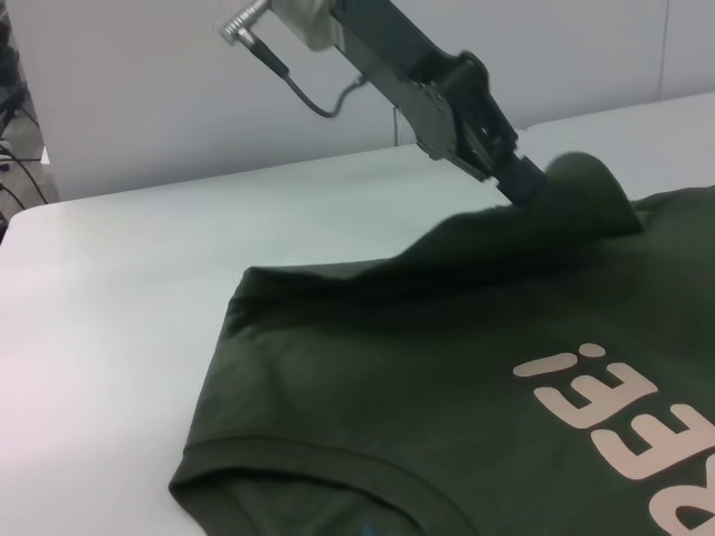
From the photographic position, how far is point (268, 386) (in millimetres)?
379

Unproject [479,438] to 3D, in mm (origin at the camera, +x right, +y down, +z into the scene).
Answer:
(56, 81, 330)

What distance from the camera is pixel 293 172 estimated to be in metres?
0.772

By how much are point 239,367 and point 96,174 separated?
472 mm

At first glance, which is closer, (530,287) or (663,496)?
(663,496)

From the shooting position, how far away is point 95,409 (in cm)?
38.6

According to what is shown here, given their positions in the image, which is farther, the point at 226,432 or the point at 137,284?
the point at 137,284

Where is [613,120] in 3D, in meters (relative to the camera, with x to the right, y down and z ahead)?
(0.316, -0.191, 0.864)

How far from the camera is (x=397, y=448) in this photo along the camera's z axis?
0.328 meters

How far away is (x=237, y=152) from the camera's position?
2.662ft

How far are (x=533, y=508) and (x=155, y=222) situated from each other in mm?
479

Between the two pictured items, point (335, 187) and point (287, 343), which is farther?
point (335, 187)

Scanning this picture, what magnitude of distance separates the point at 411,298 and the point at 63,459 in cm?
23.1

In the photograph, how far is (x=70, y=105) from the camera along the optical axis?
73.9cm

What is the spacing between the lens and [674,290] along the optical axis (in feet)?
1.449

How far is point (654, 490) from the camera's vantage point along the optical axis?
288 mm

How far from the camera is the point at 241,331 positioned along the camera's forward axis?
44.0cm

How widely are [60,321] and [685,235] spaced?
465 millimetres

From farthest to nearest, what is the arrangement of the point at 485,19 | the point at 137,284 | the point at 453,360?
the point at 485,19 → the point at 137,284 → the point at 453,360

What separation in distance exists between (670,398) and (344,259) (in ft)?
0.889

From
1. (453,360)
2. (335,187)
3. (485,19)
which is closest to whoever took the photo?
(453,360)

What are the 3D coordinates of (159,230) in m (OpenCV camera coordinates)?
(-0.191, -0.038, 0.634)

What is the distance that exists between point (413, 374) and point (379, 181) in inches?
14.48
